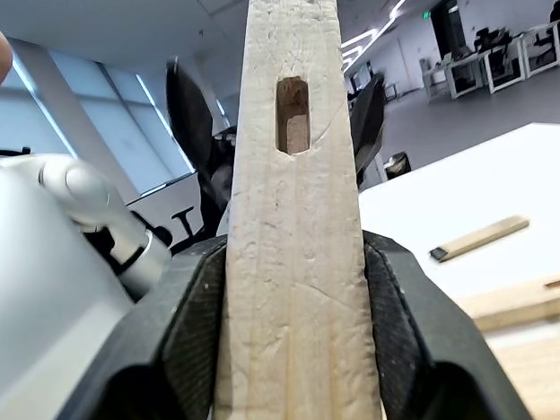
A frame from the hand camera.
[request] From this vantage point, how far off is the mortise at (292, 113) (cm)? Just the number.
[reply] 10
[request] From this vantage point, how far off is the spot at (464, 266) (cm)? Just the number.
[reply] 34
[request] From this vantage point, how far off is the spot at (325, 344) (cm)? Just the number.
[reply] 7
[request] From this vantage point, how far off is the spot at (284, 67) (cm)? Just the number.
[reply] 10
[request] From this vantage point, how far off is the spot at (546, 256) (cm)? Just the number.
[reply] 30
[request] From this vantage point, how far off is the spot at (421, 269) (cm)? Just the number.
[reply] 6
